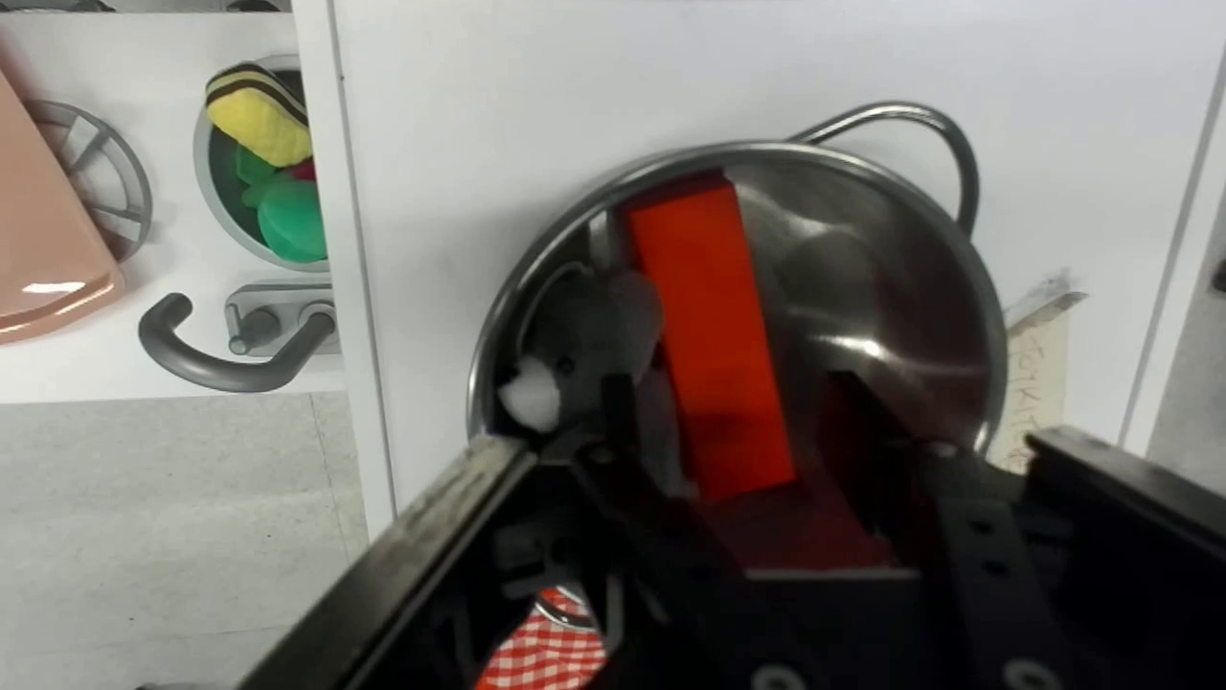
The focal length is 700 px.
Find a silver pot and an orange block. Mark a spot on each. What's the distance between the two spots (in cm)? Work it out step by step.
Silver pot: pixel (874, 286), depth ≈ 18.7 cm
Orange block: pixel (683, 218), depth ≈ 17.4 cm
Offset across the image ≈ 5.5 cm
Depth offset = 18.7 − 17.4 = 1.3 cm
Total distance = √(offset across the image² + depth offset²) = √(5.5² + 1.3²) = 5.7 cm
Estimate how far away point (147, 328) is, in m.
0.439
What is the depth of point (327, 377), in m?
0.594
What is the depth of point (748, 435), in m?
0.194
